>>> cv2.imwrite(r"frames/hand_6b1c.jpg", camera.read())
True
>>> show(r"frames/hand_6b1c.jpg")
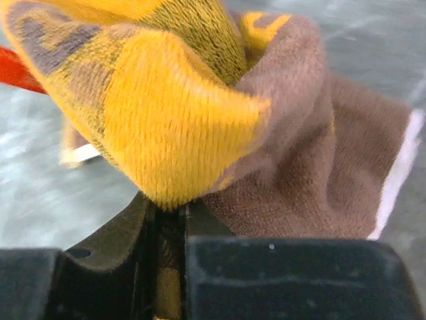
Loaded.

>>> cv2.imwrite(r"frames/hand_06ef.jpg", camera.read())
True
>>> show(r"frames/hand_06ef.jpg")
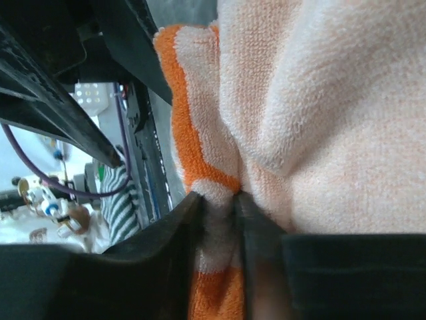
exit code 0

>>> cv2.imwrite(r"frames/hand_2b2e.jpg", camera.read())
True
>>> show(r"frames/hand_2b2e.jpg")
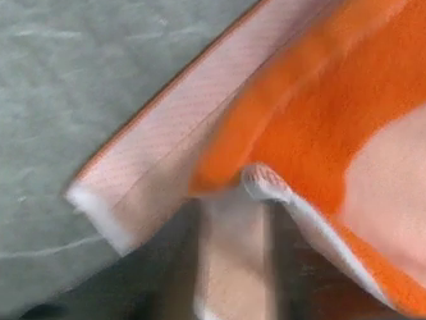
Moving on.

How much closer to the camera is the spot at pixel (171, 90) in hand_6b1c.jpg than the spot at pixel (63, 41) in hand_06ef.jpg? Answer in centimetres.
6.6 cm.
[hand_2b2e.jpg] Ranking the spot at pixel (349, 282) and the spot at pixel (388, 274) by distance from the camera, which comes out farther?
The spot at pixel (388, 274).
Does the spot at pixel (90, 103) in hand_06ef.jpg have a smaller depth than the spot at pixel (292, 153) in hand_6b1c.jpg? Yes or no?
No.
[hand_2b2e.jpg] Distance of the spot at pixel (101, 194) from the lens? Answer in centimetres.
18.4 cm.
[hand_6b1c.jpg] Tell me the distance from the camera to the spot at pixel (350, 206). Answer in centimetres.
15.7 cm.
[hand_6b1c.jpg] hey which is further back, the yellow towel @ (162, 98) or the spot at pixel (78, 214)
The spot at pixel (78, 214).
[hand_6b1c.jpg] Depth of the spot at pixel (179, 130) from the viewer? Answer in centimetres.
9.5 cm.
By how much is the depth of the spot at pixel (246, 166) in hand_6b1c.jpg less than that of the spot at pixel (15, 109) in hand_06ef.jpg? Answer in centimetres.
3.3 cm.
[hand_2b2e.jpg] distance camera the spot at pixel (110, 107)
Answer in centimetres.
18.4 cm.
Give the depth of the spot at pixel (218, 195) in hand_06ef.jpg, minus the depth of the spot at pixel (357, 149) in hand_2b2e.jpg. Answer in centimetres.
-8.1 cm.
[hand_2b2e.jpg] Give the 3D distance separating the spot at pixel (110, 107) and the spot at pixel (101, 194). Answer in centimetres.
2.8 cm.
